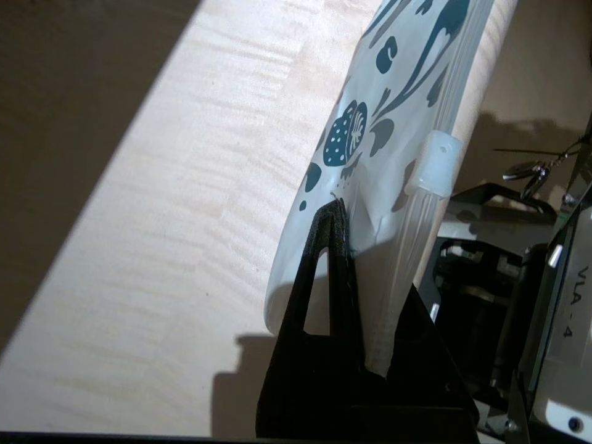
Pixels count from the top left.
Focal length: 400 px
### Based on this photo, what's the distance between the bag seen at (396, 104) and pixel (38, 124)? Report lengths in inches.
About 9.7 in apart.

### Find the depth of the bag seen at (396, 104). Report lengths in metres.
Approximately 0.108 m.

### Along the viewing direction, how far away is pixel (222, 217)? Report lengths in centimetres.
The camera is 24.4 cm from pixel (222, 217).

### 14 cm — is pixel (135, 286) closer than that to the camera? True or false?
false

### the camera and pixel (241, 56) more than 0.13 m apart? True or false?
true

